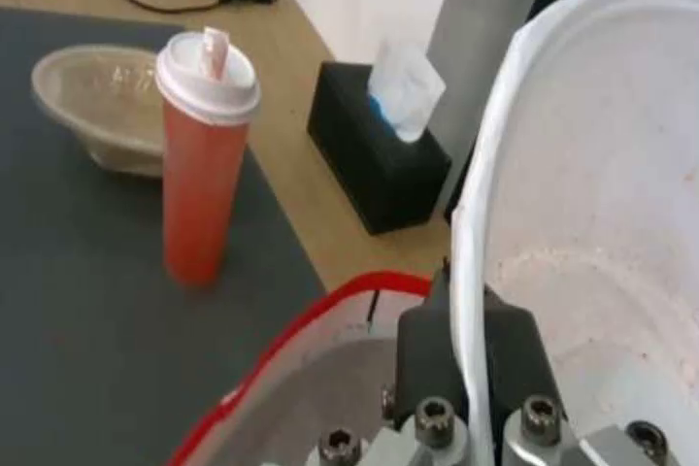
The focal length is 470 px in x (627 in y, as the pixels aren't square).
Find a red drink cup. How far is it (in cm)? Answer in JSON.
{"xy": [209, 112], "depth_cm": 40.1}
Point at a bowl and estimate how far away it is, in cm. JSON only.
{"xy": [99, 90], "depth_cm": 55.9}
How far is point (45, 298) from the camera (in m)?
0.45
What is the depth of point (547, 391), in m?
0.10
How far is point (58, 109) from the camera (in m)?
0.49
